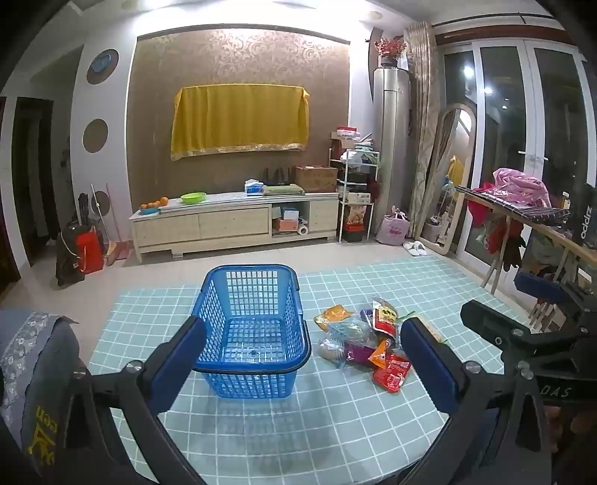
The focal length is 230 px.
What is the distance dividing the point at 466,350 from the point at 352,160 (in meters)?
1.646

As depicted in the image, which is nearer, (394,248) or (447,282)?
(447,282)

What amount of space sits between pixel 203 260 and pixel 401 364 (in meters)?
1.544

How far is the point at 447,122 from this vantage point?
1689mm

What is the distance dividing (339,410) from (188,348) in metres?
0.323

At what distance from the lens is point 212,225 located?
5.237ft

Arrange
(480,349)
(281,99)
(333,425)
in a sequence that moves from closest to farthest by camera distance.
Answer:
(333,425) → (480,349) → (281,99)

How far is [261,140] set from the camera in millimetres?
1718

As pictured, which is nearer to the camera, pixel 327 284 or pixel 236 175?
pixel 327 284

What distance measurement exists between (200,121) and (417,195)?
2036 mm

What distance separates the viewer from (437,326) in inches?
18.60

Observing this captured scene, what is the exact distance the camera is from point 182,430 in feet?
0.763

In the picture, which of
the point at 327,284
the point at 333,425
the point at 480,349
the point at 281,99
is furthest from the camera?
the point at 281,99

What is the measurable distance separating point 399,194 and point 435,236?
626 mm

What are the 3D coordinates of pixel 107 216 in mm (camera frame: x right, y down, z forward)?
(-1741, -301, 1478)

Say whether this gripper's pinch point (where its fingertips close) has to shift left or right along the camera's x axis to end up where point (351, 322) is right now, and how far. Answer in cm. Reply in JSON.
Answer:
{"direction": "right", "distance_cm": 9.5}

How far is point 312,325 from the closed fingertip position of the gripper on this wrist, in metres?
0.381

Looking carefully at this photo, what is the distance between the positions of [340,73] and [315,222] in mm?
1497

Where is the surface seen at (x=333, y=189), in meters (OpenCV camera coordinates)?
(0.261, -0.521, 1.891)

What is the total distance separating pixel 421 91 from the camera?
1.533 m

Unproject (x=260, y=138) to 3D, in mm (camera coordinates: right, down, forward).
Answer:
(-343, -921, 1703)

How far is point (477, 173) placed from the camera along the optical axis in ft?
4.768

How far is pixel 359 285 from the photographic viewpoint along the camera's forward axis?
64.0 centimetres

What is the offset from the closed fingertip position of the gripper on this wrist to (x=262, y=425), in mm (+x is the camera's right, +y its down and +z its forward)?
(-60, 231, 138)

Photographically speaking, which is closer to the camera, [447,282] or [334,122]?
[447,282]

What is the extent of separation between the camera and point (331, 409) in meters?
0.301

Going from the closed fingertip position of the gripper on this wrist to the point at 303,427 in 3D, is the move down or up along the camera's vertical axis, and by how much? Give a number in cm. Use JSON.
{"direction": "down", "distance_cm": 23.2}
